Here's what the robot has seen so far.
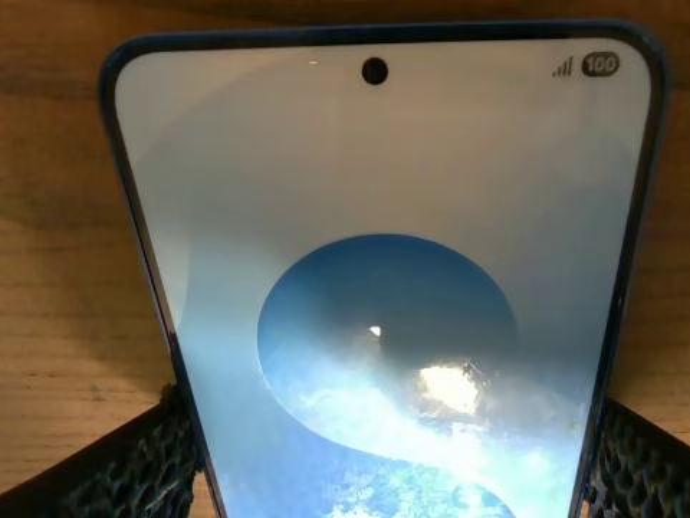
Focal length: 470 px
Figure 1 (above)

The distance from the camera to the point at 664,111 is 2.4 inches.
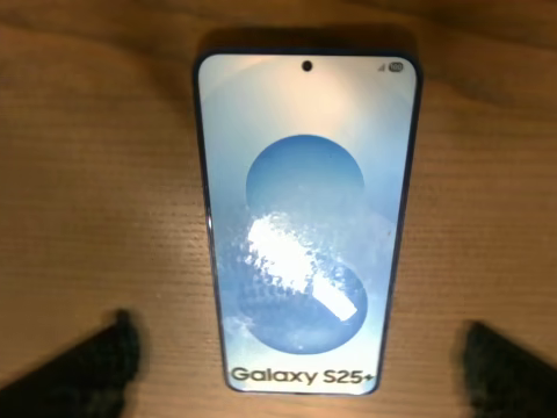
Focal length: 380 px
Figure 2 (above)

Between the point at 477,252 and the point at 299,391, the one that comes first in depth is the point at 477,252.
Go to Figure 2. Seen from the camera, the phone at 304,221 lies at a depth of 5.8 inches.
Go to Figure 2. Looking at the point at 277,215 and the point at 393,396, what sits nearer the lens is the point at 277,215.
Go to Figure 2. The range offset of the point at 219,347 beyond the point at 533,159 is 1.9 inches.
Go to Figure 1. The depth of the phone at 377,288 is 2.9 inches.
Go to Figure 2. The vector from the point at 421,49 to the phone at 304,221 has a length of 2.9 inches.
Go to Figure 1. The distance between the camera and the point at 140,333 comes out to 3.6 inches.
